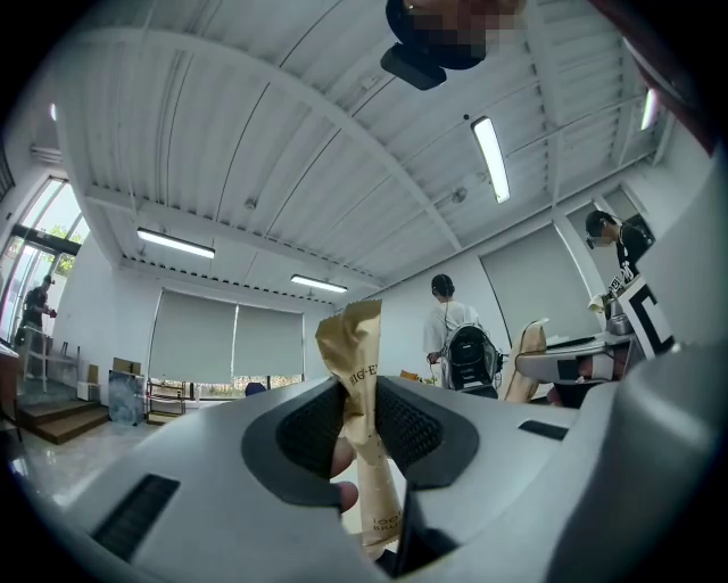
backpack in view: Y
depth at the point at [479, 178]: 140 cm
